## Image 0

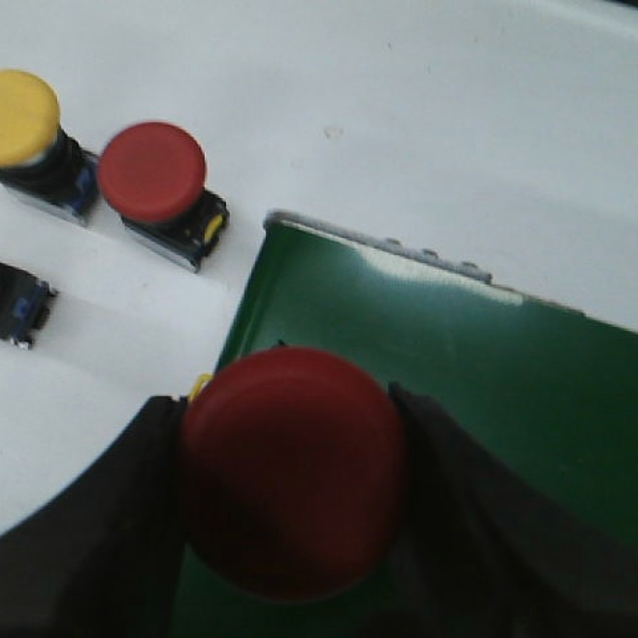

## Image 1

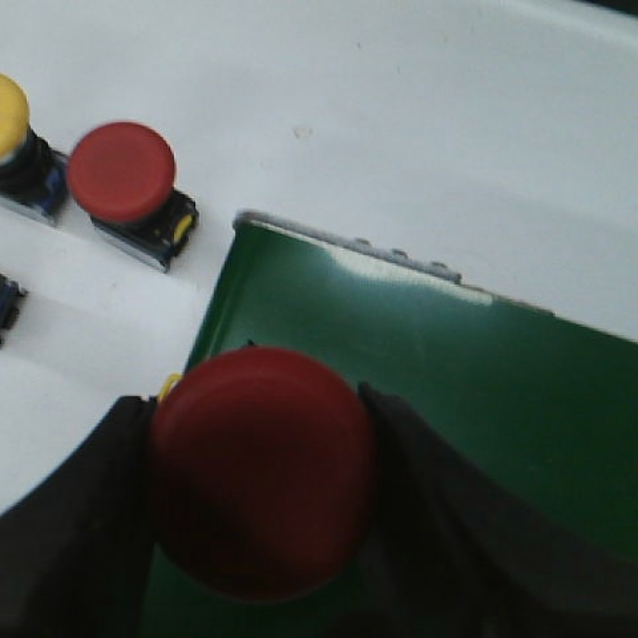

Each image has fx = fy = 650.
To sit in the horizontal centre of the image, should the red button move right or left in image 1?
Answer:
right
